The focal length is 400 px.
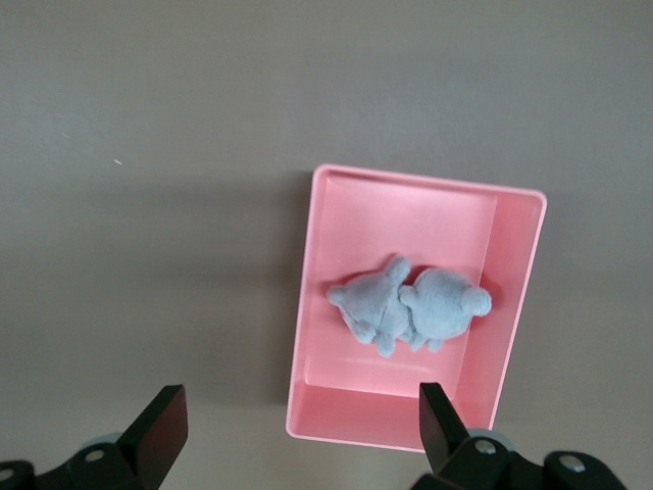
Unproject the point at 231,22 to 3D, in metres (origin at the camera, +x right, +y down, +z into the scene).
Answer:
(-0.114, -0.260, 0.456)

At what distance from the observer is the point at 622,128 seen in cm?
46.9

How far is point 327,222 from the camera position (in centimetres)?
50.6

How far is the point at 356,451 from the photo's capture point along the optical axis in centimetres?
58.0

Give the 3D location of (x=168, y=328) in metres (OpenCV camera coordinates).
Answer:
(-0.221, 0.113, 0.544)

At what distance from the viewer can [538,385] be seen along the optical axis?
21.58 inches

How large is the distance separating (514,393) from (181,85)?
0.601 meters

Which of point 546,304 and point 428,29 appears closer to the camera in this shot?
point 428,29

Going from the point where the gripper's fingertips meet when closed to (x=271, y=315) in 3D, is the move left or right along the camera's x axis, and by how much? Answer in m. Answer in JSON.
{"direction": "left", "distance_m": 0.067}

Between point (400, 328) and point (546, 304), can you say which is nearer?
point (400, 328)

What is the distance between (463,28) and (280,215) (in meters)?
0.309

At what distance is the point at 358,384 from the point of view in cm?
55.6

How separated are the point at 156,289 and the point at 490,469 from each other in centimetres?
51.5

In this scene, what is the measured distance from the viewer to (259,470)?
0.591 metres

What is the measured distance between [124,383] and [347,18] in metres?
0.568

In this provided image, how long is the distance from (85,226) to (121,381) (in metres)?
0.227

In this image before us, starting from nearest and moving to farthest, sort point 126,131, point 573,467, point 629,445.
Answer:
point 573,467, point 126,131, point 629,445

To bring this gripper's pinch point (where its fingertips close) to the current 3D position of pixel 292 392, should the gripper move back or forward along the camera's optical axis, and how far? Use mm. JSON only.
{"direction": "forward", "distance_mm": 314}

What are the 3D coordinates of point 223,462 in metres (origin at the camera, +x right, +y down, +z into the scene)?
(-0.158, 0.326, 0.590)

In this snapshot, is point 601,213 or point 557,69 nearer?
point 557,69

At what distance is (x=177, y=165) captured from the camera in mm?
494

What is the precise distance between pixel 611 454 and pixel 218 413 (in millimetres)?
574

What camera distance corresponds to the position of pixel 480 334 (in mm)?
509

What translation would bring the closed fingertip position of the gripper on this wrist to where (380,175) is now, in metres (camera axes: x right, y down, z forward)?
(0.063, -0.133, 0.242)

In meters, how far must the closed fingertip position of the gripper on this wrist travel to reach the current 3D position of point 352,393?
0.415

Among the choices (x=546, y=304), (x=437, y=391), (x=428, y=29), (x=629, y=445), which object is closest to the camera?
(x=437, y=391)

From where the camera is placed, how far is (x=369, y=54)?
0.460 m
